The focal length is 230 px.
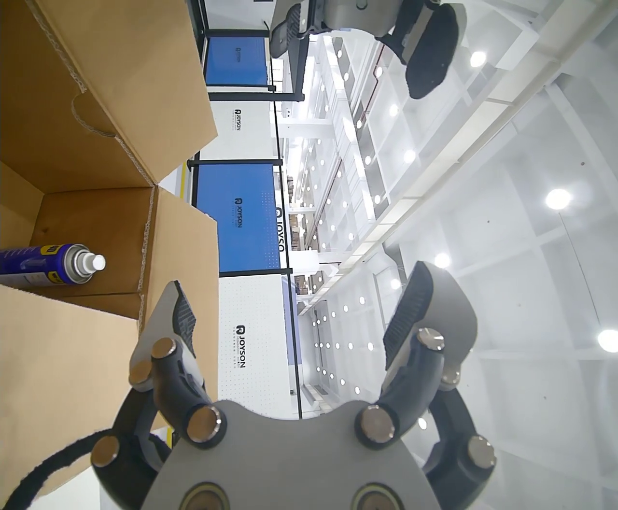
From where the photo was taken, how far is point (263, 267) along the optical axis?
2.549 m

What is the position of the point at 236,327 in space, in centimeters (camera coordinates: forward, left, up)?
(231.9, 59.0, -67.6)

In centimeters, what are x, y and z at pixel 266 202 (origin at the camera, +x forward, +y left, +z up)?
(278.4, 35.9, 67.5)

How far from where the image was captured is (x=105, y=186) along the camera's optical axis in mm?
298

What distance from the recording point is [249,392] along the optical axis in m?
2.136

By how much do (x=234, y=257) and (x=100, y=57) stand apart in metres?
2.434

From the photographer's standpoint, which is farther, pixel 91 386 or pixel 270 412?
pixel 270 412

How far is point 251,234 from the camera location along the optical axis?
104.11 inches

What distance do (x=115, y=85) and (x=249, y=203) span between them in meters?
2.644

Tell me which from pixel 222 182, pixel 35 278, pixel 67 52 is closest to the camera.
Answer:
pixel 67 52

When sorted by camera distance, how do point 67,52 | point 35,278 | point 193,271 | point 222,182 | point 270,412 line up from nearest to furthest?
1. point 67,52
2. point 35,278
3. point 193,271
4. point 270,412
5. point 222,182

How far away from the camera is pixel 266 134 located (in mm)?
3041

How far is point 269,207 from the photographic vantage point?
2769 millimetres

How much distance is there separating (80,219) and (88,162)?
3.01 inches

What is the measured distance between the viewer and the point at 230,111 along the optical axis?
308.4 cm

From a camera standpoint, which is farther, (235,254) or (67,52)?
(235,254)

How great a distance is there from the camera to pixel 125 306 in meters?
0.263

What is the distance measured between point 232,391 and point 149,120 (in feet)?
7.725

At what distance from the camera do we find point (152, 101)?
0.759 ft

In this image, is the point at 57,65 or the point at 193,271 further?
the point at 193,271

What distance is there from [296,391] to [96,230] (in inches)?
90.26

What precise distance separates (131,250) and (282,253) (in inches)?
91.85

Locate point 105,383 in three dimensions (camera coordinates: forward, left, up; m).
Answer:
(0.207, 0.171, -0.110)
